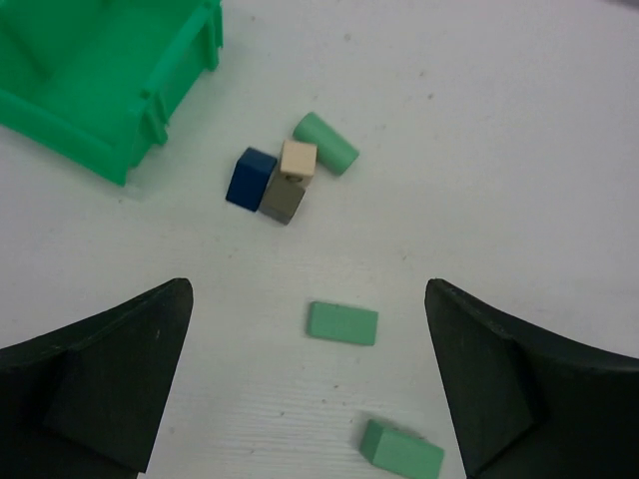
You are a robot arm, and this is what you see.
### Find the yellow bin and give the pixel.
I can't see the yellow bin here.

### Point to the bright green plastic bin, then give the depth in centimeters.
x=91, y=91, 32.9 centimetres

### Find a pale green cylinder. Give the pixel, then the depth in centimeters.
x=327, y=143, 34.5 centimetres

### is there a beige block here
Yes or no?
Yes

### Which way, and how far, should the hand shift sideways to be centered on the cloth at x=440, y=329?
I'd need a view that shows the cloth, and this one doesn't.

